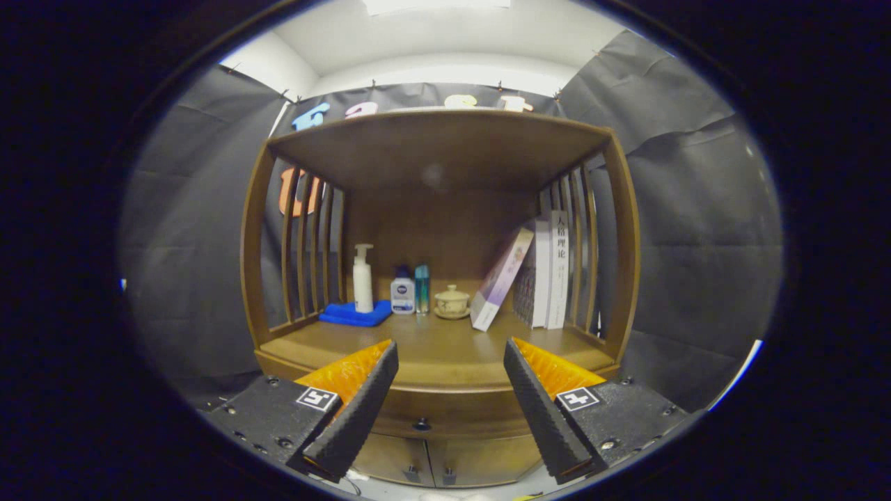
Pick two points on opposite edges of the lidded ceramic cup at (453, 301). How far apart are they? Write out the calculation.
Actual span ≈ 7.5 cm
Opposite edges: (435, 301), (469, 301)
Apparent span = 469 − 435 = 34 px
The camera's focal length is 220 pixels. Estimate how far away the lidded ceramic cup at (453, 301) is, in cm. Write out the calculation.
Depth = focal length × actual span ÷ apparent span = 220 × 7.5 ÷ 34 = 48.5 cm
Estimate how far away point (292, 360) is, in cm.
21.7
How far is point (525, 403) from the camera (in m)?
0.084
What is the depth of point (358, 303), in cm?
47.1
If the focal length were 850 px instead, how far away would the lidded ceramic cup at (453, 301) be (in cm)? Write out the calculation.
Depth = focal length × actual span ÷ apparent span = 850 × 7.5 ÷ 34 = 187.5 cm
